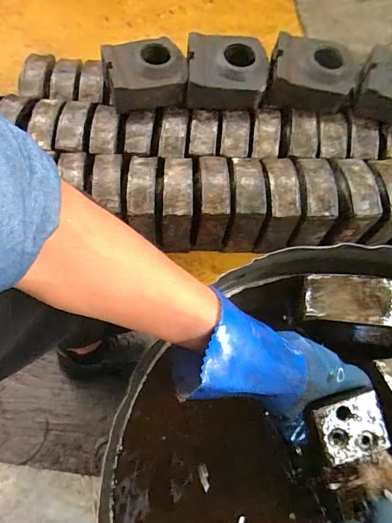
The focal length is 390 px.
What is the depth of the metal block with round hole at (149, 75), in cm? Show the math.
Opposite edges: (105, 79), (187, 67)
True size ≈ 19.6 cm
Size in pixels = sqrt((187 - 105)^2 + (79 - 67)^2) = 83 px
Depth = focal length * true size / size in pixels = 390 * 19.6 / 83 = 92.1 cm
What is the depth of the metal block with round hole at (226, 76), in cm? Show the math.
Opposite edges: (188, 72), (268, 72)
True size ≈ 18.8 cm
Size in pixels = 268 - 188 = 80 px
Depth = focal length * true size / size in pixels = 390 * 18.8 / 80 = 91.7 cm
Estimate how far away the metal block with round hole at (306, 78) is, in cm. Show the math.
Opposite edges: (270, 68), (356, 83)
True size ≈ 20.4 cm
Size in pixels = sqrt((356 - 270)^2 + (83 - 68)^2) = 87 px
Depth = focal length * true size / size in pixels = 390 * 20.4 / 87 = 91.4 cm
